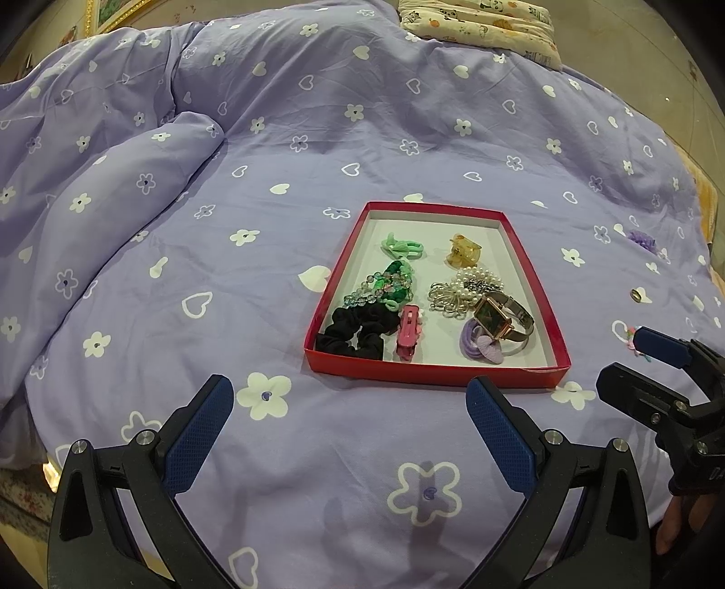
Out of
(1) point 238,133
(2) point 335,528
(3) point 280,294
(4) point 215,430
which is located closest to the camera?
(4) point 215,430

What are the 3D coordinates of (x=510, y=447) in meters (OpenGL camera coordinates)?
(0.051, -0.048, -0.069)

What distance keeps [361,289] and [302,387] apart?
0.399 ft

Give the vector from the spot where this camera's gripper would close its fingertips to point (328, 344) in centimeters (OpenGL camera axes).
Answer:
(-1.7, -0.3, -9.2)

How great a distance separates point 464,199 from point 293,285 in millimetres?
338

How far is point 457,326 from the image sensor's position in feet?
0.807

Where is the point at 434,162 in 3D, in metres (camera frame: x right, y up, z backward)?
(0.173, 0.278, -0.508)

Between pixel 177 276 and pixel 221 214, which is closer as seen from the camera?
pixel 177 276

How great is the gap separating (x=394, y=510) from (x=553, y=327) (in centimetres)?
19.6

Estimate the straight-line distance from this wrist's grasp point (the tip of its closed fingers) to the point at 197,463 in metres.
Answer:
0.080

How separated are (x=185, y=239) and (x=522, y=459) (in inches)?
18.51

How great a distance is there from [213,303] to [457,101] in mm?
627

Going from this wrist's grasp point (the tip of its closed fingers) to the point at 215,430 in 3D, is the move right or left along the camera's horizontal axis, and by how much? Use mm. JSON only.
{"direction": "left", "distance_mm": 50}

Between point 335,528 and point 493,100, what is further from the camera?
point 493,100

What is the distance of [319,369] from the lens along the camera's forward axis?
21.6cm

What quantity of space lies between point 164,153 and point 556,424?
0.724 metres

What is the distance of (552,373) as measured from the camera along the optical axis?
16.4 centimetres

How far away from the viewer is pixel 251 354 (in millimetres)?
231

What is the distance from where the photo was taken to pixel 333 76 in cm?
47.0

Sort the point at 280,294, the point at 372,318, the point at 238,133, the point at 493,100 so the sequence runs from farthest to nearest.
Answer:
the point at 238,133 → the point at 493,100 → the point at 280,294 → the point at 372,318

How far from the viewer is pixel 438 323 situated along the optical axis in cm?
25.1

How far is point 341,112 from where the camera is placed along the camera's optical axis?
51.0cm

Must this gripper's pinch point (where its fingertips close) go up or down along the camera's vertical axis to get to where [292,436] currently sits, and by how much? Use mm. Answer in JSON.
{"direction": "down", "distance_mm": 63}

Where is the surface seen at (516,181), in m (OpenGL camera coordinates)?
(0.343, 0.239, -0.467)

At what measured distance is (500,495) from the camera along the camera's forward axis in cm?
11.6

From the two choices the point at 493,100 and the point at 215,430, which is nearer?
the point at 215,430

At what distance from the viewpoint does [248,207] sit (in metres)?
0.442
